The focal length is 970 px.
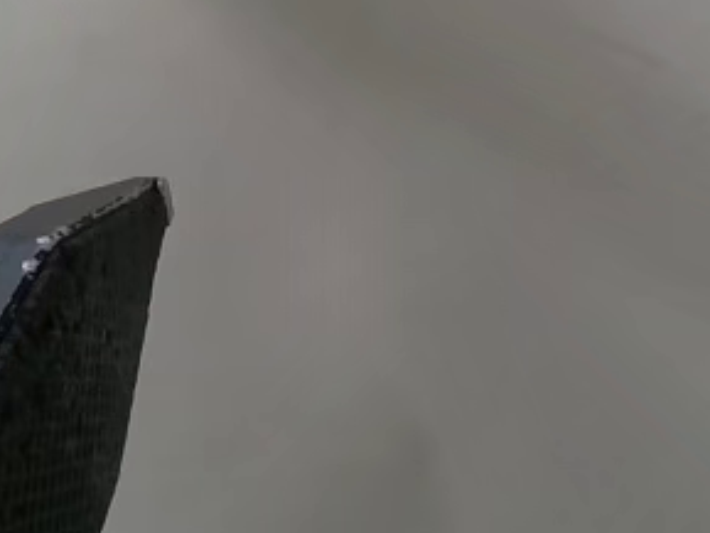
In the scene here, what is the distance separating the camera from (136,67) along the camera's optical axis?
177mm

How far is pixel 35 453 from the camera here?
0.07 m

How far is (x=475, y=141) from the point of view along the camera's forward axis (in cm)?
18.0

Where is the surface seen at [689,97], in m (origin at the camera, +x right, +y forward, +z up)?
(0.068, 0.191, 0.034)

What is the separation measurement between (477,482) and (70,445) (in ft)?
0.28

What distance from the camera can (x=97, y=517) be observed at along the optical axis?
0.275 ft

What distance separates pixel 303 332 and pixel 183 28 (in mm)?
66

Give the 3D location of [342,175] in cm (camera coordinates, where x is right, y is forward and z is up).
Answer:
(-0.2, 17.3, 1.6)

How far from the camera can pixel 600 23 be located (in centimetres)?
19.7

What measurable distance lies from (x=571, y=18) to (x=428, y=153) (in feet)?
0.16

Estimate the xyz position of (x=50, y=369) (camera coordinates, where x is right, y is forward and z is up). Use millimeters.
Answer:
(-22, 75, -7)

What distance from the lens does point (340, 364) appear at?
0.509 ft

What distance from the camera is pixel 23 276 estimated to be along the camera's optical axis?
7.3 centimetres

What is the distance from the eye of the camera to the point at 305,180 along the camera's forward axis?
0.17 meters

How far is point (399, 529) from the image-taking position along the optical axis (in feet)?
0.48
